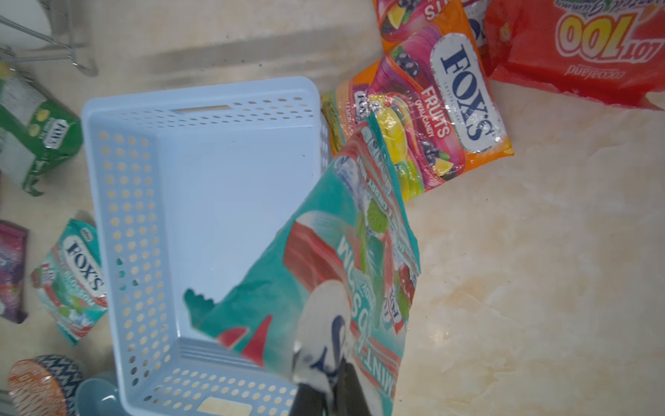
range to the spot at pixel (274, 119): 27.7 centimetres.
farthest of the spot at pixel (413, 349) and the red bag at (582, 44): The spot at pixel (413, 349).
